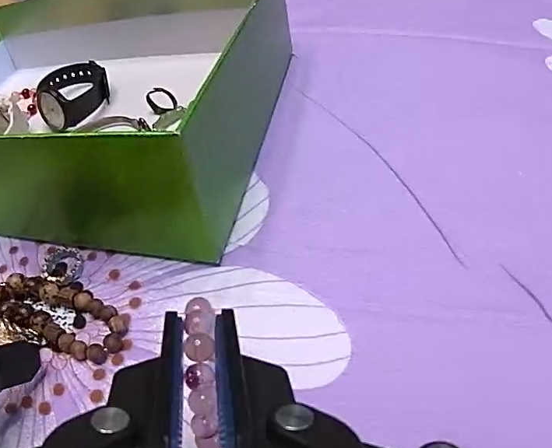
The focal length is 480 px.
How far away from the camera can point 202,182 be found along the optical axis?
0.610 feet

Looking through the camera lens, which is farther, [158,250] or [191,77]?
[191,77]

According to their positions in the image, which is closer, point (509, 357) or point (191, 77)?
point (509, 357)

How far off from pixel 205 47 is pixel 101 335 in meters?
0.247

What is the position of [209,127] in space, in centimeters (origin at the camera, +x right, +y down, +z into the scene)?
(-2.6, -3.9, 19.0)

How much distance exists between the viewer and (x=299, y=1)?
42.6cm

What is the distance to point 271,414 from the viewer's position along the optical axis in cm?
7.8

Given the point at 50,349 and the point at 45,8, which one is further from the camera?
the point at 45,8

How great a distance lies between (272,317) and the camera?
19.6cm

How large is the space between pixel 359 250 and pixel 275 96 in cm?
13.0

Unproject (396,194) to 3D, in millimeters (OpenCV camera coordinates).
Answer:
(61, -14, 237)

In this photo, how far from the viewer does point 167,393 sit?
83 mm

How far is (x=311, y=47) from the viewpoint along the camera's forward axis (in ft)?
1.157

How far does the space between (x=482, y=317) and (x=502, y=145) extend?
0.117 metres

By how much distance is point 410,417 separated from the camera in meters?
0.160

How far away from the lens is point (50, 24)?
356 millimetres

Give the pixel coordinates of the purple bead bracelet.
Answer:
(202,383)

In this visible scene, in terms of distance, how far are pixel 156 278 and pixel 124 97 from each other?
173 mm
